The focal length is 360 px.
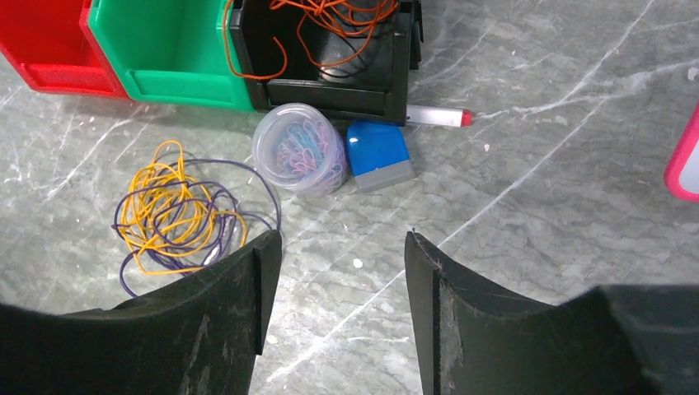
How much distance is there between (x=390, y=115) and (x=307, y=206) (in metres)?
0.101

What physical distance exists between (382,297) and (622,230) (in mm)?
171

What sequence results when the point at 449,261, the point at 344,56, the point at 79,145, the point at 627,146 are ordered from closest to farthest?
1. the point at 449,261
2. the point at 627,146
3. the point at 344,56
4. the point at 79,145

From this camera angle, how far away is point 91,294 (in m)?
0.336

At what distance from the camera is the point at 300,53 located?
0.304 m

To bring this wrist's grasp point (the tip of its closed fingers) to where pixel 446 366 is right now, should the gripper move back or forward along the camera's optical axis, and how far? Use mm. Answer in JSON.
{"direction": "back", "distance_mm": 67}

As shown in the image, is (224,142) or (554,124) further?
(224,142)

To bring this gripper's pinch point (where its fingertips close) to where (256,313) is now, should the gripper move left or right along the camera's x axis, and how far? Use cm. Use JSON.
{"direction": "left", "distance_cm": 2.6}

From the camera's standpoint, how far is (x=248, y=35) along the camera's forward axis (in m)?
0.242

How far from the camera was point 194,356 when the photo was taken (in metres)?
0.070

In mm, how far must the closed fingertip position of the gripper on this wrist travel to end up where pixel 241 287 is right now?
58

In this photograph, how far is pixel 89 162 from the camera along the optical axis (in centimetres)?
35.3

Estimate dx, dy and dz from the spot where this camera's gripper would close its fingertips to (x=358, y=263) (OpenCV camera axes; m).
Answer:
(0.008, 0.034, 0.129)

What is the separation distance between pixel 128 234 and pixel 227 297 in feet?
1.000

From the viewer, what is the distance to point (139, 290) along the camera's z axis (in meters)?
0.324

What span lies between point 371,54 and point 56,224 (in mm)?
351

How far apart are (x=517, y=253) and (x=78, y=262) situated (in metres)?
0.395

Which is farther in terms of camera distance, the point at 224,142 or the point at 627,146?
the point at 224,142

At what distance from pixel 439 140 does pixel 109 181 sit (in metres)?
0.314

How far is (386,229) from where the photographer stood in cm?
27.6

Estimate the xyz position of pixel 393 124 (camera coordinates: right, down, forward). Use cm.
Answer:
(2.7, -5.1, 25.8)

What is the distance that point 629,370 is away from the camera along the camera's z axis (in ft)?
0.105

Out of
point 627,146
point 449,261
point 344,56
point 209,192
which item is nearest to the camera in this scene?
point 449,261

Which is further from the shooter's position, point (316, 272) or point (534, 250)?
point (316, 272)

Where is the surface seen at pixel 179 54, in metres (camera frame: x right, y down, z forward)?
(-0.167, -0.134, 0.336)

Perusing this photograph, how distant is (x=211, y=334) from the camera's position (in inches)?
3.08

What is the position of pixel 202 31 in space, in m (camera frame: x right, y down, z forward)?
(-0.144, -0.154, 0.333)
